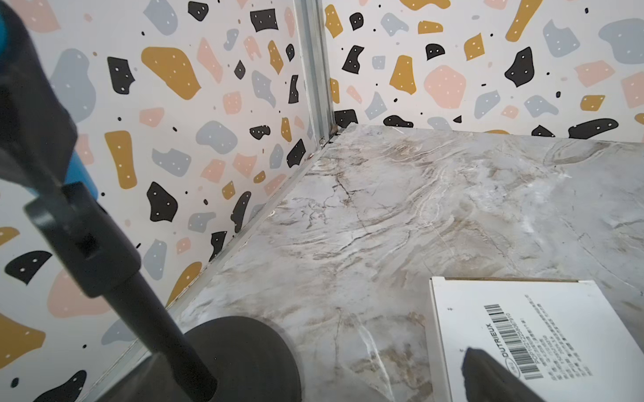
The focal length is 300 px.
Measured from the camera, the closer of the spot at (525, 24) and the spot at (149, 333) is the spot at (149, 333).
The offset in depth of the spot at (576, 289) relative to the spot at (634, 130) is -20.3 cm.
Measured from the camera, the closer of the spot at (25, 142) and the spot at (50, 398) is the spot at (25, 142).
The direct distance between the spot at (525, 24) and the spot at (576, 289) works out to 33.2 cm.
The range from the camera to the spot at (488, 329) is 16.0 cm.
